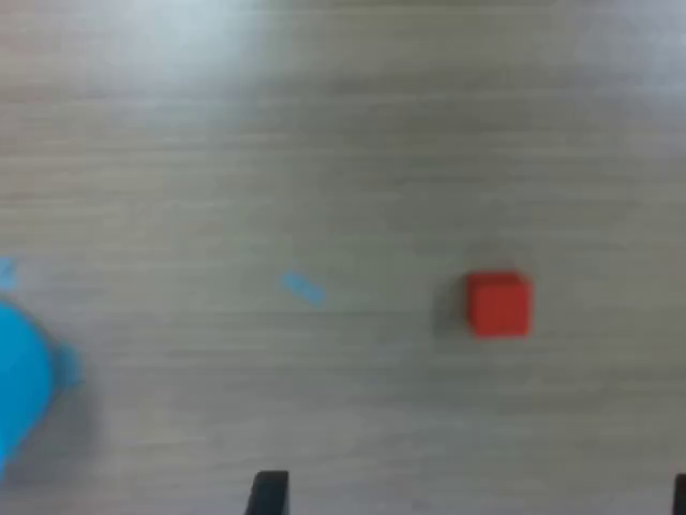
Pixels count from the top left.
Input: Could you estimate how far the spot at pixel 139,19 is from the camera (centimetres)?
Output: 29.8 cm
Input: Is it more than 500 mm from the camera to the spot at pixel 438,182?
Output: No
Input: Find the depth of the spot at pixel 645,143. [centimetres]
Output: 31.0 cm
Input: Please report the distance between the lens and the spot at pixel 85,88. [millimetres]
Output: 306 mm
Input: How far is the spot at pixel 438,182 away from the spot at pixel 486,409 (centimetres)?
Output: 12.3 cm
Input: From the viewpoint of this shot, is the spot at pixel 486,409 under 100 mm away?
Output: No
